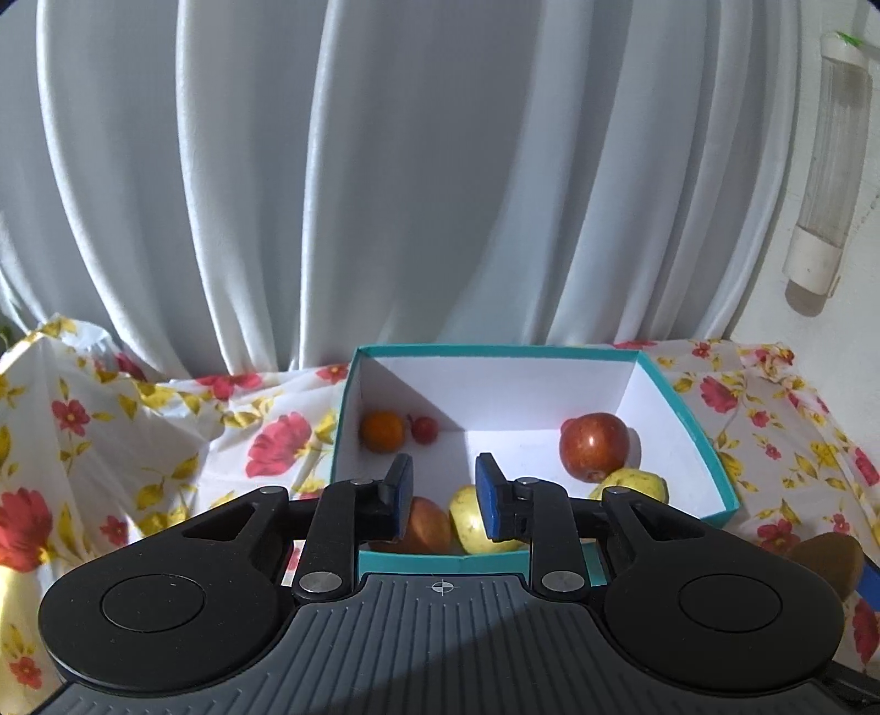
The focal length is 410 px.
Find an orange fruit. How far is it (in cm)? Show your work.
Location: (383, 433)
Endpoints: (382, 411), (382, 452)
Size in pixels = 452 − 411 = 41 px
Real size ≈ 4.1 cm
Distance = focal length × real size ÷ size in pixels = 410 × 4.1 ÷ 41 = 41.0 cm
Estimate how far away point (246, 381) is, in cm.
46.2
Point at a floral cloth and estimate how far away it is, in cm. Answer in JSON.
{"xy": [108, 457], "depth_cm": 29.1}
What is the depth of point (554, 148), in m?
0.409
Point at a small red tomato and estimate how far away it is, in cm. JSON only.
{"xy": [423, 428], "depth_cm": 41.2}
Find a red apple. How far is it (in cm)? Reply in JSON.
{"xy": [594, 443], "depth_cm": 34.8}
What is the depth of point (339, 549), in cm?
7.1
